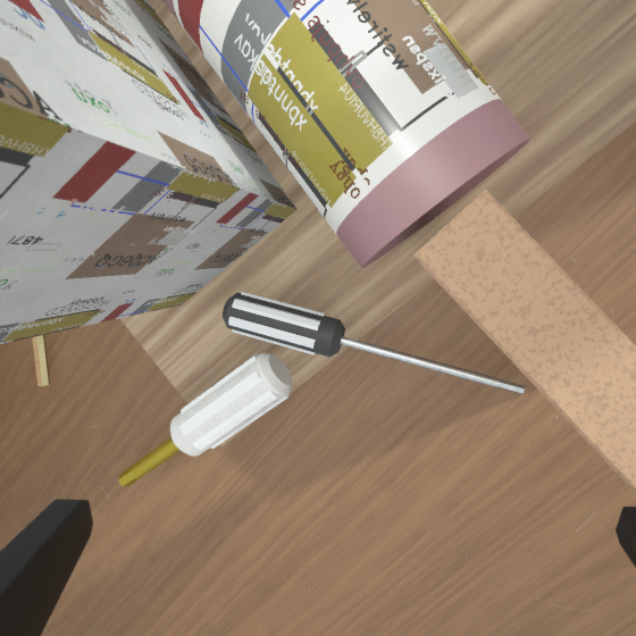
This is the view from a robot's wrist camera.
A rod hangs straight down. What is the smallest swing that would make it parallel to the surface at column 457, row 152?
73°
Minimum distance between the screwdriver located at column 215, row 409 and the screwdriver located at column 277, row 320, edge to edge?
6 mm
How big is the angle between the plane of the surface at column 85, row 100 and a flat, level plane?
90°
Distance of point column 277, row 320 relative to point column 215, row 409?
49 mm
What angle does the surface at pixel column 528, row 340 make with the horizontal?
0°
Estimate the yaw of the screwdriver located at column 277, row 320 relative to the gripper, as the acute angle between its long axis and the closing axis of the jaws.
12°
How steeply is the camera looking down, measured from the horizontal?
75°
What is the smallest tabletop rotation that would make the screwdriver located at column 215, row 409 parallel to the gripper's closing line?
38°
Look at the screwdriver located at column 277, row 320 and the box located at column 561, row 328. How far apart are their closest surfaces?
4 mm
